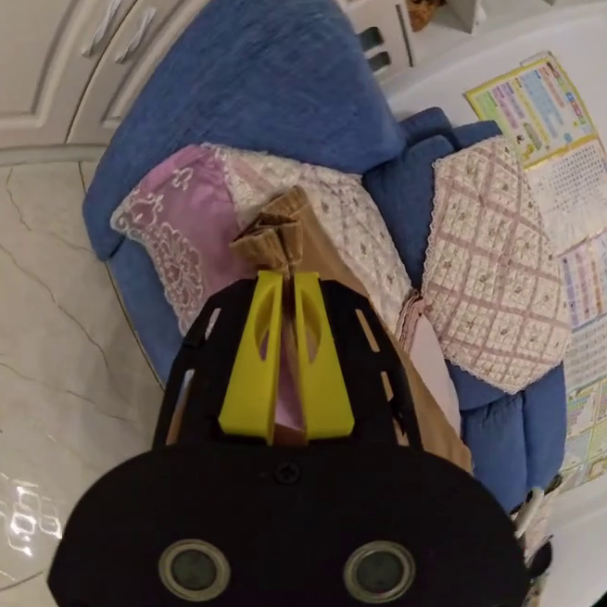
Q: How far away from the viewer does pixel (249,44) sit? Tell me briefly.
A: Close to 280 millimetres.
Q: Depth order question: does pixel (468,367) come after pixel (169,129) going away from the camera? True or false?
A: true
Q: Answer this for the image: pixel (155,404) closer to the camera than pixel (434,243)? True or false?
A: true
Q: Which is nearer to the camera, would you say: pixel (165,221) or pixel (512,393)? Tell me briefly.
A: Should be pixel (165,221).
